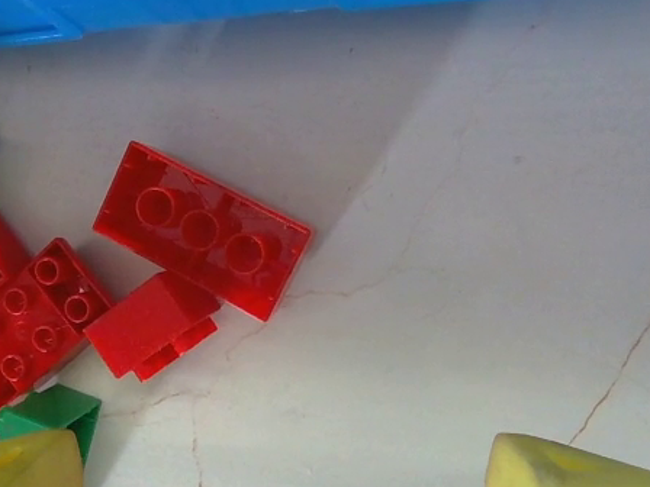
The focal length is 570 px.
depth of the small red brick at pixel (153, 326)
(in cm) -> 16.8
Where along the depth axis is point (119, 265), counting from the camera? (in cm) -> 20.0
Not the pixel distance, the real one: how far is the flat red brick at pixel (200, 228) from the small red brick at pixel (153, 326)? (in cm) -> 3.3
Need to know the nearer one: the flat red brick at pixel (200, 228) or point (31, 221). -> flat red brick at pixel (200, 228)
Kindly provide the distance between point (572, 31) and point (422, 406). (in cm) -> 12.8
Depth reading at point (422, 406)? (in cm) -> 19.3
